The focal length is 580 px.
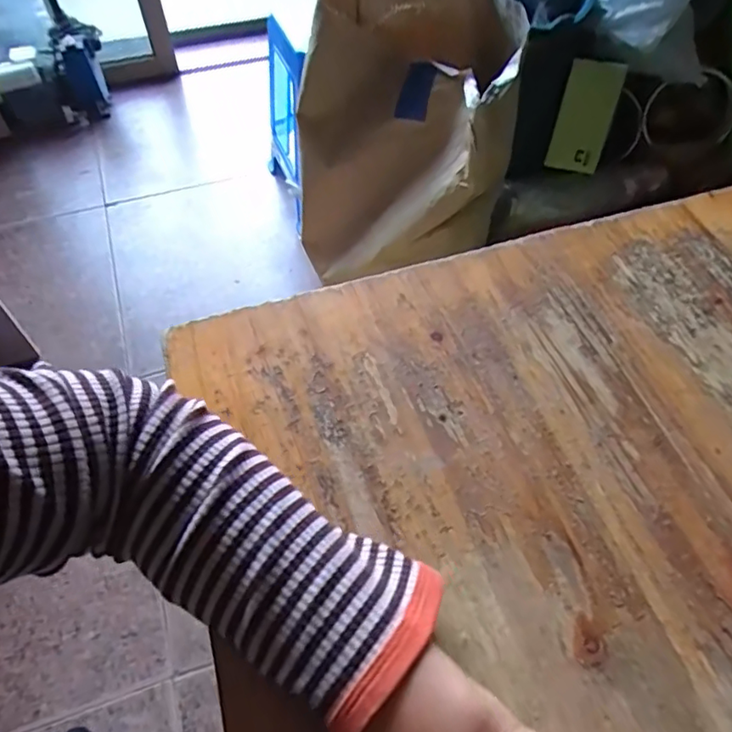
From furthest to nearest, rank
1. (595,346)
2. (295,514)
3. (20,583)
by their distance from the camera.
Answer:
(20,583), (595,346), (295,514)

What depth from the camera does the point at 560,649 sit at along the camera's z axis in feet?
0.910

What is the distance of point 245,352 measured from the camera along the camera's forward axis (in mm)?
380

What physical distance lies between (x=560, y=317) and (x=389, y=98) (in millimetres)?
804

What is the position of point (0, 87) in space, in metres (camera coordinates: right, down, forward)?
(-0.978, -0.744, 1.548)

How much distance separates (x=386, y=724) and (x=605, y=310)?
11.65 inches

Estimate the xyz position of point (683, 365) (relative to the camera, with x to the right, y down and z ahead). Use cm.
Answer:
(20.3, 0.0, 37.0)

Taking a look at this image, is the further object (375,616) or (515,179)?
(515,179)

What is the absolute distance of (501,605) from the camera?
28.8cm

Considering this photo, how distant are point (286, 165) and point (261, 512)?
157.6 cm

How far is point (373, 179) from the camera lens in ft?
3.472

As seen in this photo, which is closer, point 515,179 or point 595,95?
point 595,95

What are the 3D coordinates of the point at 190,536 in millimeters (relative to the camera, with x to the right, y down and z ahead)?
(-74, 72, 244)

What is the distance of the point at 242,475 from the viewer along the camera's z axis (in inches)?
10.15

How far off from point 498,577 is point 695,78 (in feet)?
3.985

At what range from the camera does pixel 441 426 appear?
0.345 metres

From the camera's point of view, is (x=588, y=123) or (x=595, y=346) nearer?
(x=595, y=346)

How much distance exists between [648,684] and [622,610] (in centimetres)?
3.2

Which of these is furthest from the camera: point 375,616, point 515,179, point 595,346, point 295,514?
point 515,179

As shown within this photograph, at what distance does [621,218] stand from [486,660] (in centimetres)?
33.8

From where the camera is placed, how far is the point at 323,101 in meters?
1.013

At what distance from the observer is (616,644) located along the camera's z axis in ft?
0.910

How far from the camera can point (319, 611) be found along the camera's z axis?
229 mm
